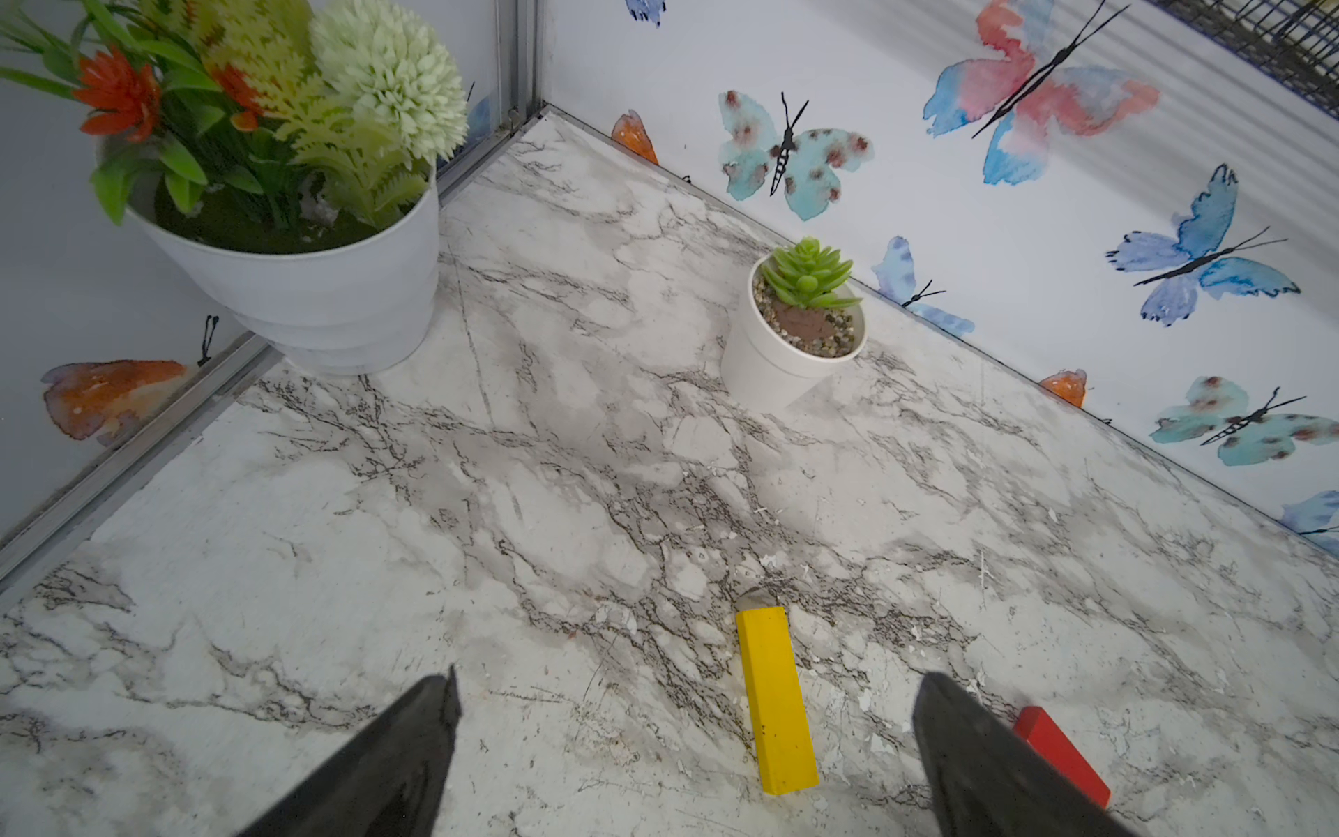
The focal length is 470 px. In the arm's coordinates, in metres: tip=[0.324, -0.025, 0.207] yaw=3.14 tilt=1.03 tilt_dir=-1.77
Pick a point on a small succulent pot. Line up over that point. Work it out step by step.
Small succulent pot: pixel (792, 344)
Where the gripper would land: (565, 709)
Offset right in the picture ~ 0.122 m
Offset up in the picture ~ 0.203 m
Picture right, in the arm's axes = (cos(yaw), sin(yaw)) = (cos(3.14), sin(3.14)) = (-1.000, 0.002)
Picture up, in the arm's axes = (-sin(yaw), cos(yaw)) = (-0.002, -1.000)
Move = offset right * picture right + offset up * picture up = 0.122 * (-1.000, 0.002) + 0.203 * (-0.002, -1.000) = (-0.122, -0.203) m
New position = tip + move = (0.324, -0.025) + (-0.122, -0.203) = (0.202, -0.228) m
Length of the move = sqrt((-0.122)**2 + (-0.203)**2) = 0.237 m
Lined up before moving (within 0.02 m)? 0.237 >= 0.02, so no
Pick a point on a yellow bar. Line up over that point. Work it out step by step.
Yellow bar: pixel (788, 765)
Where the gripper would land: (565, 709)
Offset right in the picture ~ 0.124 m
Offset up in the picture ~ -0.026 m
Picture right, in the arm's axes = (cos(yaw), sin(yaw)) = (cos(3.14), sin(3.14)) = (-1.000, 0.002)
Picture up, in the arm's axes = (-sin(yaw), cos(yaw)) = (-0.002, -1.000)
Move = offset right * picture right + offset up * picture up = 0.124 * (-1.000, 0.002) + (-0.026) * (-0.002, -1.000) = (-0.124, 0.026) m
New position = tip + move = (0.324, -0.025) + (-0.124, 0.026) = (0.200, 0.001) m
Length of the move = sqrt((-0.124)**2 + 0.026**2) = 0.127 m
Lined up before moving (within 0.02 m)? 0.127 >= 0.02, so no
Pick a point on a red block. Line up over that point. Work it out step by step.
Red block: pixel (1039, 730)
Where the gripper would land: (565, 709)
Offset right in the picture ~ 0.312 m
Offset up in the picture ~ -0.013 m
Picture right, in the arm's axes = (cos(yaw), sin(yaw)) = (cos(3.14), sin(3.14)) = (-1.000, 0.002)
Picture up, in the arm's axes = (-sin(yaw), cos(yaw)) = (-0.002, -1.000)
Move = offset right * picture right + offset up * picture up = 0.312 * (-1.000, 0.002) + (-0.013) * (-0.002, -1.000) = (-0.312, 0.014) m
New position = tip + move = (0.324, -0.025) + (-0.312, 0.014) = (0.012, -0.011) m
Length of the move = sqrt((-0.312)**2 + 0.014**2) = 0.312 m
Lined up before moving (within 0.02 m)? 0.312 >= 0.02, so no
